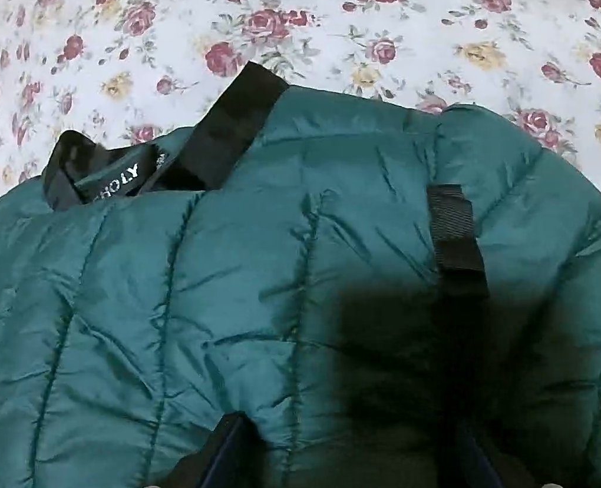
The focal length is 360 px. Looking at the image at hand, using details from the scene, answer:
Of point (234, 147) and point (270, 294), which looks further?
point (234, 147)

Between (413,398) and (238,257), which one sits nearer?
(413,398)

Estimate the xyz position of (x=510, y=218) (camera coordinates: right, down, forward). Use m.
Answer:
(0.078, -0.013, 0.121)

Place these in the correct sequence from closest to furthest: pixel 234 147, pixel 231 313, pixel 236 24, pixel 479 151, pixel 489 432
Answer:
pixel 489 432 → pixel 231 313 → pixel 479 151 → pixel 234 147 → pixel 236 24

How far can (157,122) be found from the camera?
0.242m

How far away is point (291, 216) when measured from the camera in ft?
0.427

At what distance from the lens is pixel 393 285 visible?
0.364 ft

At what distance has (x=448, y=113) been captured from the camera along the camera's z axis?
0.159 meters

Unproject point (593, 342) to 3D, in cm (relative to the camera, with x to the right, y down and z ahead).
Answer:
(9.2, 2.6, 8.4)

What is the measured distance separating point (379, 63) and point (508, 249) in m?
0.149

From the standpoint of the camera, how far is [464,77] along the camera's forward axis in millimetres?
193

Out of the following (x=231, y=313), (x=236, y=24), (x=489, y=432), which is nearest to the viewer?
(x=489, y=432)

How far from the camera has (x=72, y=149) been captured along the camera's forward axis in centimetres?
20.9

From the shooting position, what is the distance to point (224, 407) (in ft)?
0.334

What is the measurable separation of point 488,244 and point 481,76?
0.136 meters

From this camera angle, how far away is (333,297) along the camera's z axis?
0.111m

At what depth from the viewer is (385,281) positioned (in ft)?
0.367

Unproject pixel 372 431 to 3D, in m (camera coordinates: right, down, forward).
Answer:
(0.020, 0.053, 0.092)

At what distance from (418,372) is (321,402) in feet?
0.099

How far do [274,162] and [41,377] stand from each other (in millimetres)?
137

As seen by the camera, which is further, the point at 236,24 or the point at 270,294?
the point at 236,24

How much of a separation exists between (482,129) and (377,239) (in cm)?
8.1

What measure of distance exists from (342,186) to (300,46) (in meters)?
0.126
